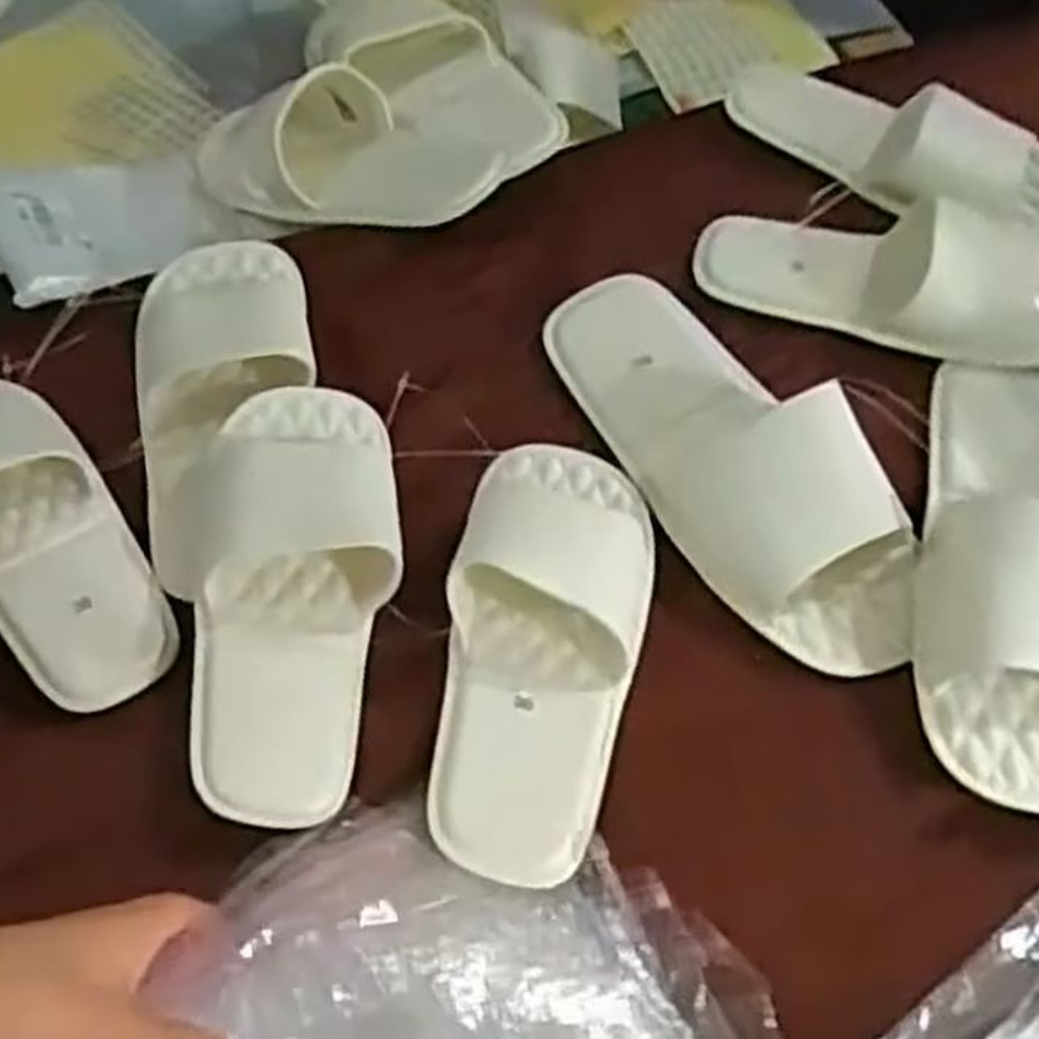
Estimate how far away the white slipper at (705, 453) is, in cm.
62.9
